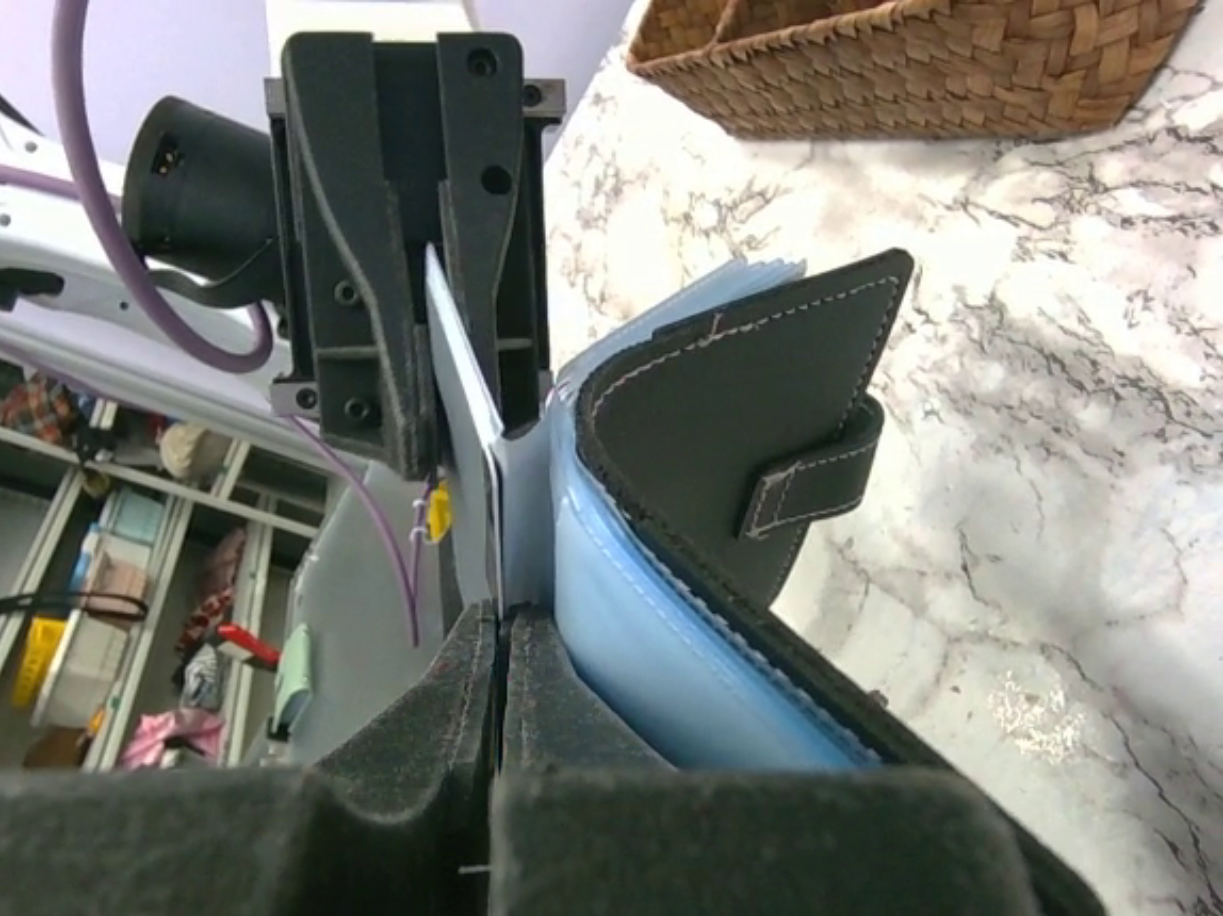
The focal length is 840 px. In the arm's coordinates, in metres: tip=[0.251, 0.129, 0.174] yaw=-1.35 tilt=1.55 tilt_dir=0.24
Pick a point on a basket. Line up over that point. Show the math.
Basket: at (776, 69)
Spot straight below the gripper: (1053, 797)
Gap right in the picture ~ 0.037 m (measured parallel to the ground, though from here the point appears left of the landing spot)
Gap up in the picture ~ 0.277 m
Picture right, in the arm's axes = (cos(yaw), sin(yaw)) = (cos(-1.35), sin(-1.35)) = (0.219, -0.976)
Picture up, in the arm's axes = (-sin(yaw), cos(yaw)) = (0.976, 0.219)
Move = gap right * picture right + gap up * picture up = 0.037 * (0.219, -0.976) + 0.277 * (0.976, 0.219) = (0.278, 0.025) m
Target = tip + move = (0.251, 0.129) + (0.278, 0.025) = (0.529, 0.154) m
Distance to move = sqrt(0.278**2 + 0.025**2) = 0.279 m
Already lined up (within 0.02 m)? 0.279 >= 0.02, so no
